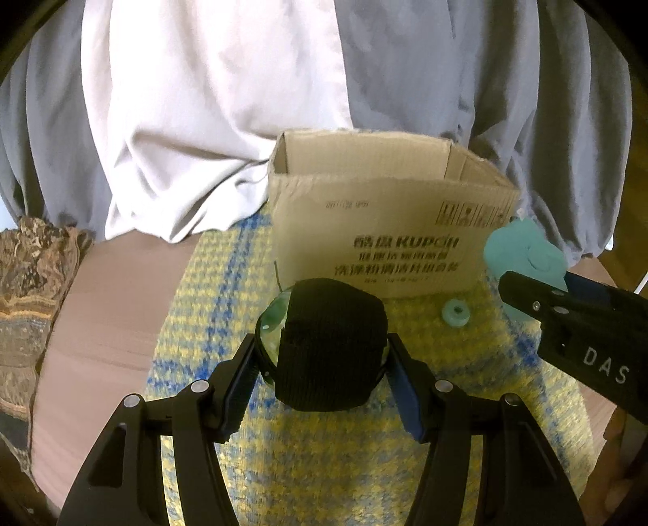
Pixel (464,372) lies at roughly 19.7 centimeters from the camera.
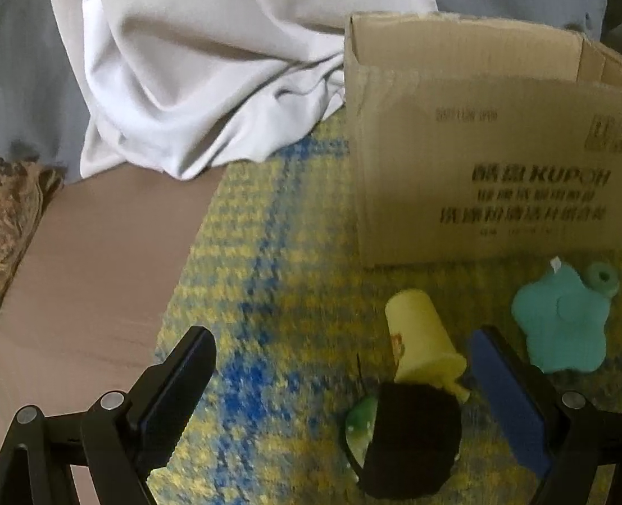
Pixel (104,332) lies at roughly 25.1 centimeters from the camera.
